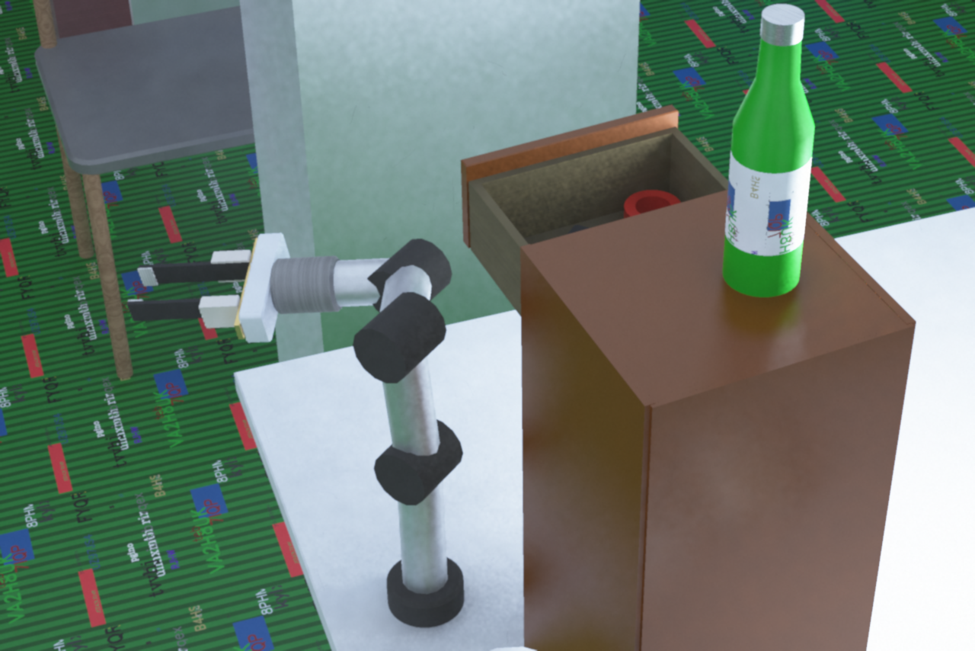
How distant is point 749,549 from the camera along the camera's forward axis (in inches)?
61.54

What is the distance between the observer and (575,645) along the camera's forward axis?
1.721m

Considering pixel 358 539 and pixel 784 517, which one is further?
pixel 358 539

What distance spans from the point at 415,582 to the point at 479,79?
0.984 m

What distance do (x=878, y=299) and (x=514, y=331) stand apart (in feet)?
2.742

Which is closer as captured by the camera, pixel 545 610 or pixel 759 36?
pixel 545 610

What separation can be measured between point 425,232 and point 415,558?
1000 millimetres

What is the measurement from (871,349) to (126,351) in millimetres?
2160

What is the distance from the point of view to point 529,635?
1.841m

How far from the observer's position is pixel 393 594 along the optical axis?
193.3 cm

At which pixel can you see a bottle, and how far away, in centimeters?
(770, 165), 144.3 centimeters

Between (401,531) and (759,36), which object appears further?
(759,36)

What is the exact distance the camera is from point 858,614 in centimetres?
167.7

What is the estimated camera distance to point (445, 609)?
75.95 inches

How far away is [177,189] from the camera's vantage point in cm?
392.7

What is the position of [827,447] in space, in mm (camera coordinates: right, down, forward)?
(265, 95, 1530)

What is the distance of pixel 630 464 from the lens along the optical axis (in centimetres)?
147.9

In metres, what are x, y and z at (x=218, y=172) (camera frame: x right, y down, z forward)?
(-0.544, -0.309, 3.971)
